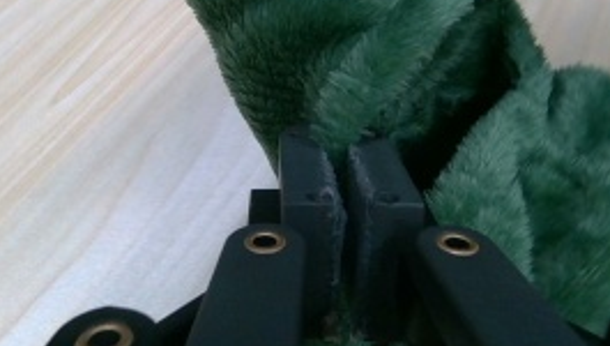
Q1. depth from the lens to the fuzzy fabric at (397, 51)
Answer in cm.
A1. 9.2

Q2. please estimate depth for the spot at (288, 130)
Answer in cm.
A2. 9.9

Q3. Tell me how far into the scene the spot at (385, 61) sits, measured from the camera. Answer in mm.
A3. 92

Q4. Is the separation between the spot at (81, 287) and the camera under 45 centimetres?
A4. Yes.

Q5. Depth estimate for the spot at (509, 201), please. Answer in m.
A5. 0.114

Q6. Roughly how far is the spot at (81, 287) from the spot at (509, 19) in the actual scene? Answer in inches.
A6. 6.6

